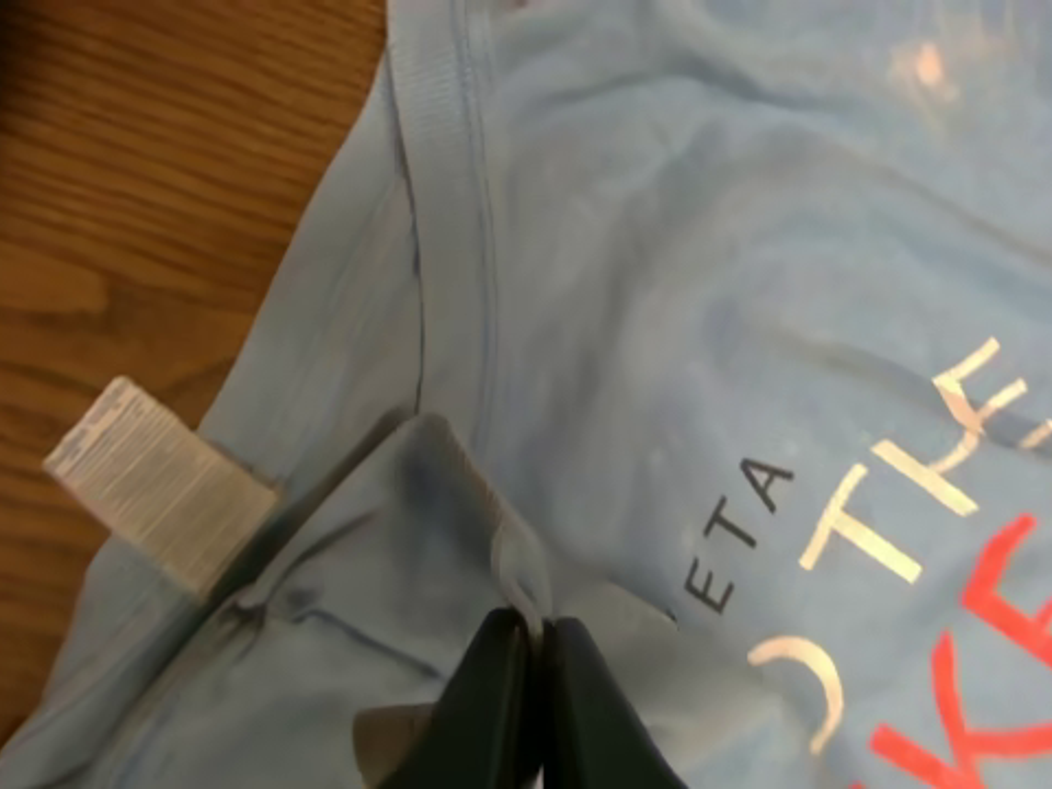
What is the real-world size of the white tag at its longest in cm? about 4.7 cm
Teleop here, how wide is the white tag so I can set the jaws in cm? about 2.7 cm
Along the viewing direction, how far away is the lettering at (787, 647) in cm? about 17.9 cm
